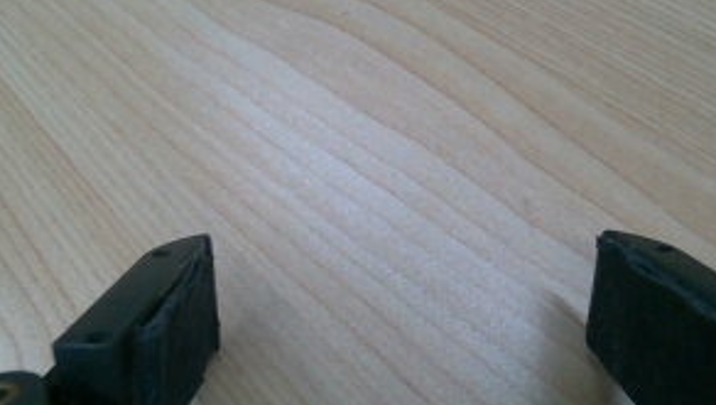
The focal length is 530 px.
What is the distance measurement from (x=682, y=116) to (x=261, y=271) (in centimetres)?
11.1

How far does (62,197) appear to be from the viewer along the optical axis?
121 mm

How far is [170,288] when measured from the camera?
7.1 cm

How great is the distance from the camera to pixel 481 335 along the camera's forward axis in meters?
0.105

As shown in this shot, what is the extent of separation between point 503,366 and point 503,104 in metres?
0.067

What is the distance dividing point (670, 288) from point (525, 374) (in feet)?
0.126

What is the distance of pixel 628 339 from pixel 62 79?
143mm

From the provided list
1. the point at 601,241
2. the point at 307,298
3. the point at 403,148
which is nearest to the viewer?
the point at 601,241

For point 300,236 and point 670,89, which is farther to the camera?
point 670,89

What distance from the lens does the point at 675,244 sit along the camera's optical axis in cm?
11.6

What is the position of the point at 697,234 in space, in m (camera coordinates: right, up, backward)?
(0.075, -0.007, -0.117)

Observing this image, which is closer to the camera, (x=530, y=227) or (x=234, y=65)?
(x=530, y=227)

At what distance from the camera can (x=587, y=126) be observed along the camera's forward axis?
0.133 metres

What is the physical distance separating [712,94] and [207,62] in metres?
0.132

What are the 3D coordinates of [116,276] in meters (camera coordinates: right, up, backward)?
(-0.051, -0.016, -0.111)

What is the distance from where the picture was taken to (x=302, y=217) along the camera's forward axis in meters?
0.119

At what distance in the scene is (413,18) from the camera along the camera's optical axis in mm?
153

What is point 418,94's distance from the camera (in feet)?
0.453

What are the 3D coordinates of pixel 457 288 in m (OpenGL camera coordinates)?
(0.021, -0.018, -0.110)

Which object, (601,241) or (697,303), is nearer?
(697,303)

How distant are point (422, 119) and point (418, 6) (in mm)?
42

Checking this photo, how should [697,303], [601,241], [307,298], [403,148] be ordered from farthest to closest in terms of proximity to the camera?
[403,148], [307,298], [601,241], [697,303]

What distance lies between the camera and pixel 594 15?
0.154m
